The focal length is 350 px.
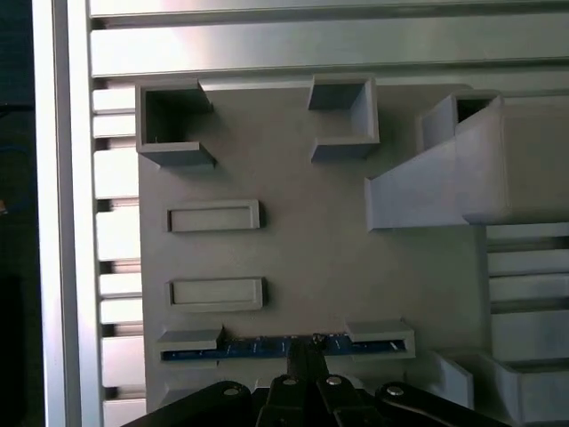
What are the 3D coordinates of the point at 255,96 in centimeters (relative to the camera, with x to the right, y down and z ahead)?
(-1.7, -7.7, 22.1)

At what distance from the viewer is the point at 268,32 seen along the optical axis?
0.750 feet

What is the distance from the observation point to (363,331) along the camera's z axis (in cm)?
20.0

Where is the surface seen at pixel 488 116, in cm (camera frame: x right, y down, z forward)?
(5.0, -2.4, 8.4)

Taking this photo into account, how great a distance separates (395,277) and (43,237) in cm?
22.4

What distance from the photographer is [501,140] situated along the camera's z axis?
0.270ft

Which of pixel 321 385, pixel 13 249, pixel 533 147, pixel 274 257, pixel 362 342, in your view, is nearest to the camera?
pixel 533 147

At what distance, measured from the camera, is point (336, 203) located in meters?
0.22

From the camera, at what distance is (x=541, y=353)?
22.7cm

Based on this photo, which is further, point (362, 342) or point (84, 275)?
point (84, 275)

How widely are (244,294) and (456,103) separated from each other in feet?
0.52

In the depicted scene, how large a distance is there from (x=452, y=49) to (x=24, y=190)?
3.963 feet

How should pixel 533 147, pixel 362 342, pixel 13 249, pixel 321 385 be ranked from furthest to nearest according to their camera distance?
pixel 13 249 → pixel 362 342 → pixel 321 385 → pixel 533 147

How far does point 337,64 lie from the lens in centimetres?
22.8

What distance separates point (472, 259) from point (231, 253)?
0.15m

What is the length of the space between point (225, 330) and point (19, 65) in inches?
49.90

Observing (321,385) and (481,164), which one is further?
(321,385)

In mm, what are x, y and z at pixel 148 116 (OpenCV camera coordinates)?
(-72, -54, 187)

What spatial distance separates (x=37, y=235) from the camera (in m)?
1.04

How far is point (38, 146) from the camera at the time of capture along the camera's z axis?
223 mm

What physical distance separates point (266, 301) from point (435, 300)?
0.11 metres

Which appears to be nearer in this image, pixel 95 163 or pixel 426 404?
pixel 426 404

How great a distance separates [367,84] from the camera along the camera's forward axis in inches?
7.25
